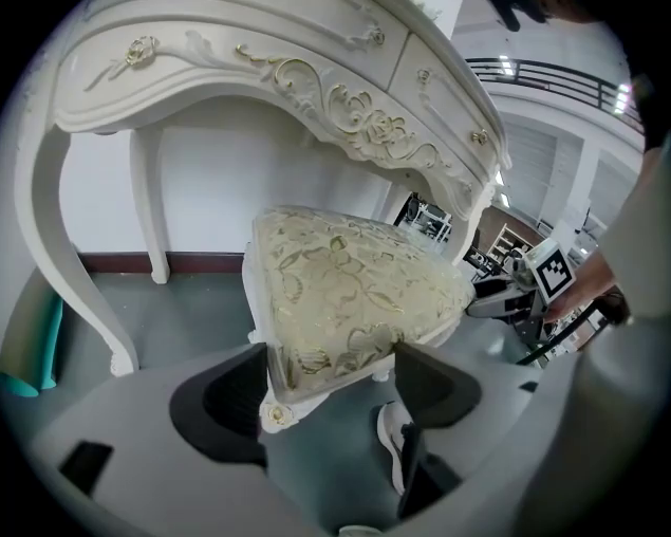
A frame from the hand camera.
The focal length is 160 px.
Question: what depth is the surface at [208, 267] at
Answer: roughly 56.8 cm

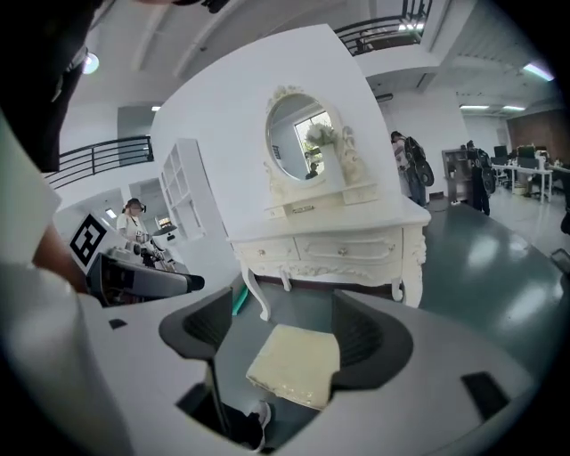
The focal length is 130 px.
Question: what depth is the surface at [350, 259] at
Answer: roughly 44.2 cm

